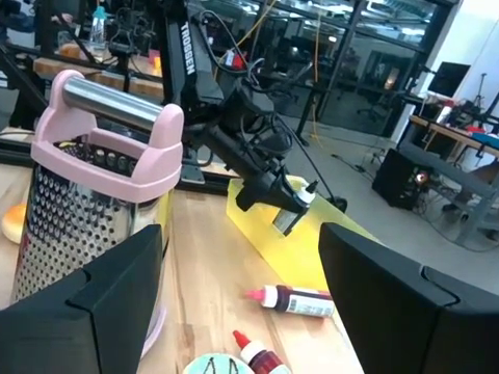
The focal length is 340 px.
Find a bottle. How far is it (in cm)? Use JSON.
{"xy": [295, 300], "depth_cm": 44.6}
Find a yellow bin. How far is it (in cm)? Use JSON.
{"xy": [288, 252], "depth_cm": 51.7}
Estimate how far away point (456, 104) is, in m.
3.50
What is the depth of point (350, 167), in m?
4.31
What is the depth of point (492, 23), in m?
3.97
